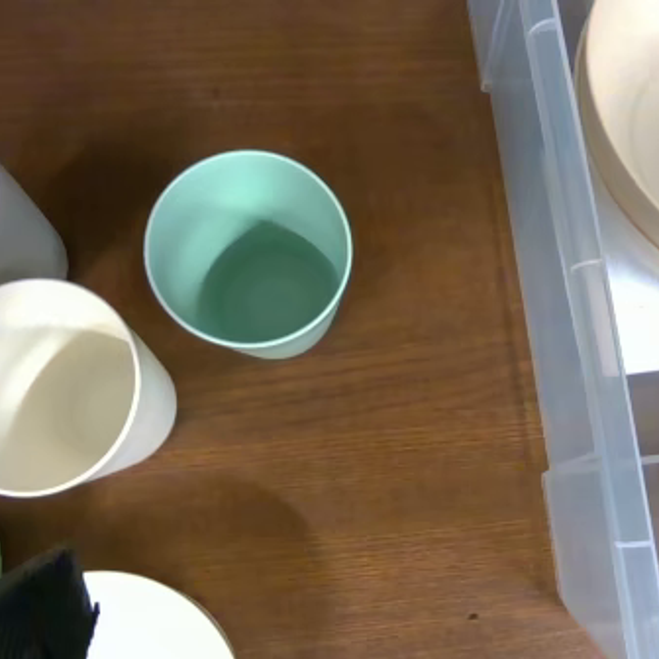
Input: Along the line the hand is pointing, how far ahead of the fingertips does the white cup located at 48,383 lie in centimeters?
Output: About 18.3 centimeters
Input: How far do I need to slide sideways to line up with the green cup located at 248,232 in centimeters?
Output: 7.1 centimeters to the left
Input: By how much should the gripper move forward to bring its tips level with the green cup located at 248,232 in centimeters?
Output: About 22.3 centimeters
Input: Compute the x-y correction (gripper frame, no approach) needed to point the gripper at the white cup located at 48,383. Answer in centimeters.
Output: 16.0 centimeters to the left, 6.7 centimeters down
